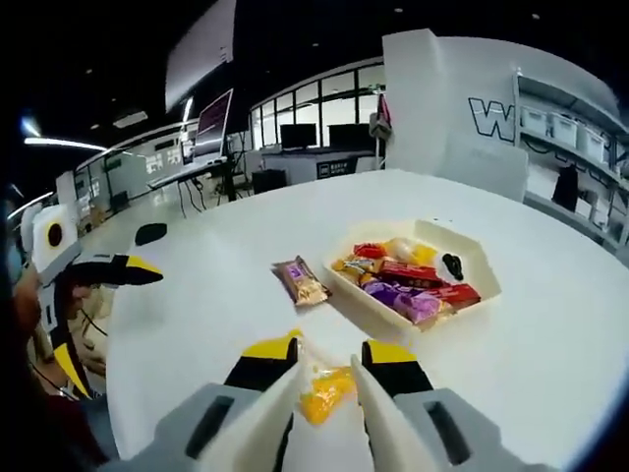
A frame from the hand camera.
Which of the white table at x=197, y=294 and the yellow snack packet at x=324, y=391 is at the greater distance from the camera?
The white table

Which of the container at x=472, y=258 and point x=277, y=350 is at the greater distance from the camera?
The container at x=472, y=258

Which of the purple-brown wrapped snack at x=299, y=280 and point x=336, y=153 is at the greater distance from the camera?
Point x=336, y=153

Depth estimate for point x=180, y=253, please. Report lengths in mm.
309 millimeters

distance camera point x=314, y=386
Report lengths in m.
0.122 meters

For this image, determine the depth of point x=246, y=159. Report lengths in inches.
165.2 inches

